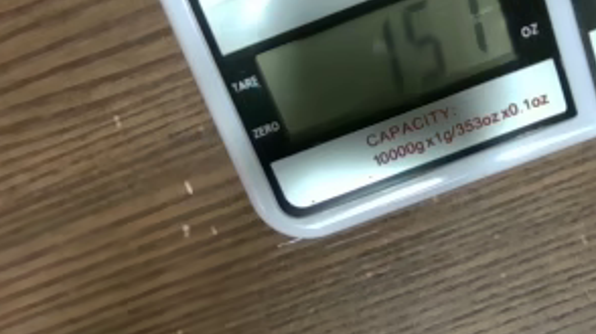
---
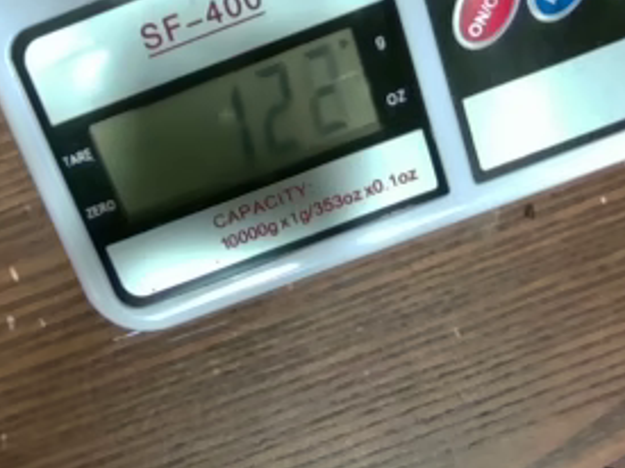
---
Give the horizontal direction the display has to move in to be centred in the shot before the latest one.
left

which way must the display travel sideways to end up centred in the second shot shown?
right

